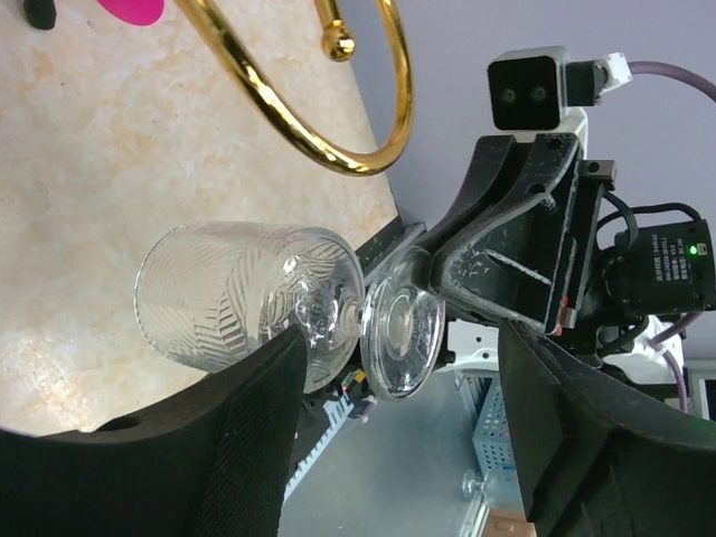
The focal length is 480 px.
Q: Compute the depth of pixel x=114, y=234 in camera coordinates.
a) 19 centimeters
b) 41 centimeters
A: b
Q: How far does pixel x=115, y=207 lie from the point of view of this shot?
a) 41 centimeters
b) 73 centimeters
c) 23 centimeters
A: a
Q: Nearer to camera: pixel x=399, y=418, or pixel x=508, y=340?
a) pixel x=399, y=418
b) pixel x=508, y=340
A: b
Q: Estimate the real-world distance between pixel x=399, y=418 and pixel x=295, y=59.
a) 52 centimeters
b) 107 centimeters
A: a
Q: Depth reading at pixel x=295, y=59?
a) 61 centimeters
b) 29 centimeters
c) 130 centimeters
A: a
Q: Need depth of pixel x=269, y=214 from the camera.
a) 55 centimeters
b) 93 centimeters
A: a
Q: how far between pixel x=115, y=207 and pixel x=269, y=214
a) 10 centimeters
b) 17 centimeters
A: b
